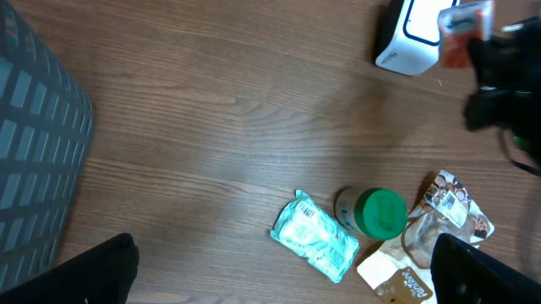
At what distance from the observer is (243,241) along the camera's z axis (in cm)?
39.4

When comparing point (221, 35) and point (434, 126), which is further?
point (434, 126)

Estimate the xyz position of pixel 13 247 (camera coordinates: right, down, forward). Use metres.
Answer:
(-0.230, 0.084, 0.242)

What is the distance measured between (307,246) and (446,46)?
31.5 cm

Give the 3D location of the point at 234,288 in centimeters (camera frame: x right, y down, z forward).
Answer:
(-5.2, 19.0, 38.4)

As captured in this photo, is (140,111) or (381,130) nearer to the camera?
(140,111)

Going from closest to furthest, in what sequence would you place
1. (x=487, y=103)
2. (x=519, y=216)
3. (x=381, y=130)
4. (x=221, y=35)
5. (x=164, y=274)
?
(x=487, y=103), (x=164, y=274), (x=221, y=35), (x=381, y=130), (x=519, y=216)

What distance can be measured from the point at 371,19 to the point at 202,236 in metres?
0.455

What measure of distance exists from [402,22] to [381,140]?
7.19 inches

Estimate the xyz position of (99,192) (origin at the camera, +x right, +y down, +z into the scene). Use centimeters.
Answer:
(-22.9, 5.2, 36.1)

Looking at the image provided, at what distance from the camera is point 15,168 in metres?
0.217

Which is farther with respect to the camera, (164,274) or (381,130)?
(381,130)

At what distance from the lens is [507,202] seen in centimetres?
50.0

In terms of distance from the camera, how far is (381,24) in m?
0.481

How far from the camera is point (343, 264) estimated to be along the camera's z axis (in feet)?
1.271

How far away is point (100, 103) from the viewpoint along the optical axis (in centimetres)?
37.3

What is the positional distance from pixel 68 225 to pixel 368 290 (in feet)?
1.435

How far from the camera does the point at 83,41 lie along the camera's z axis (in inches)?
14.81

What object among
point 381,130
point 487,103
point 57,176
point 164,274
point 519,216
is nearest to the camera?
point 487,103

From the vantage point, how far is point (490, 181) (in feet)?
1.631

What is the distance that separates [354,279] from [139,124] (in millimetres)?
394

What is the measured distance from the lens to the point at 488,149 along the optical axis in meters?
0.504

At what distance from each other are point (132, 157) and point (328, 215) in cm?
28.8
